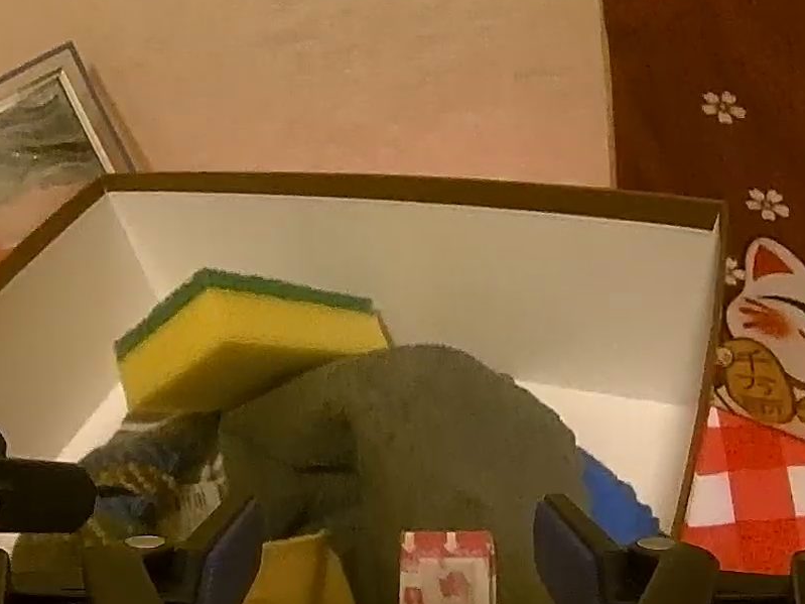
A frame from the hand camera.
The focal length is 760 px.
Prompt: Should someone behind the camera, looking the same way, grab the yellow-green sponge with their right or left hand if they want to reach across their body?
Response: Right

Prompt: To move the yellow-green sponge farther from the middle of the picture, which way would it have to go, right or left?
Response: Left

